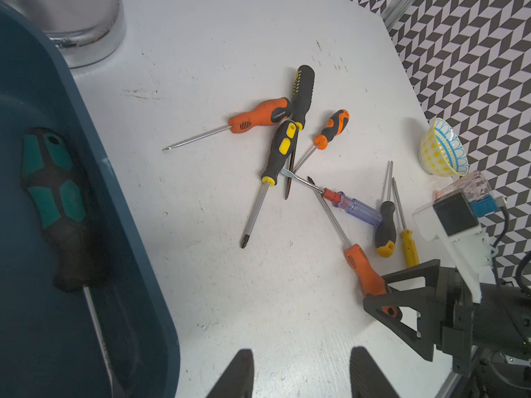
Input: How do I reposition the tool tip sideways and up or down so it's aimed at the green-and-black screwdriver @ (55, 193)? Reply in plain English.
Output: To center the green-and-black screwdriver @ (55, 193) on the tool axis, the gripper moves 141 mm to the left and 39 mm up.
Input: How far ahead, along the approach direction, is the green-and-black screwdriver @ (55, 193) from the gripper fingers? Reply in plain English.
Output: Measured along the approach axis, the fingertips are short of the green-and-black screwdriver @ (55, 193) by 68 mm.
